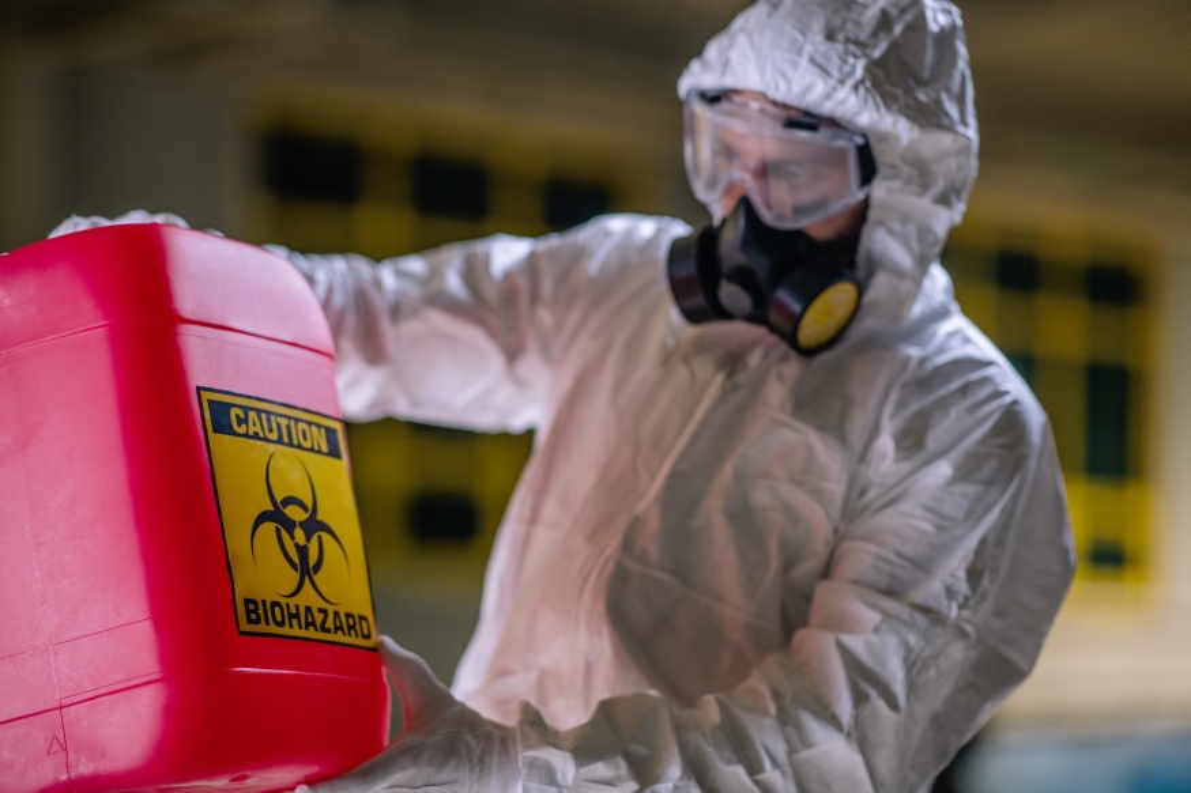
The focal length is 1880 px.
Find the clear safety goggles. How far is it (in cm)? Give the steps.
Pixel: (772, 159)
Edge pixels: (685, 135), (867, 185)
Size in the image = sqrt((867 - 685)**2 + (185 - 135)**2) = 189 px
Real size ~ 16.8 cm
Depth = focal length * real size / size in the image = 1880 * 16.8 / 189 = 167.1 cm
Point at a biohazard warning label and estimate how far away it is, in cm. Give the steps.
Pixel: (289, 521)
Edge pixels: (245, 396), (327, 641)
Size in the image = sqrt((327 - 245)**2 + (641 - 396)**2) = 258 px
Real size ~ 19.2 cm
Depth = focal length * real size / size in the image = 1880 * 19.2 / 258 = 139.9 cm
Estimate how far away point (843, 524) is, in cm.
162.4
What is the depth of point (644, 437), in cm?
170.7
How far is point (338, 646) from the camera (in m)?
1.410
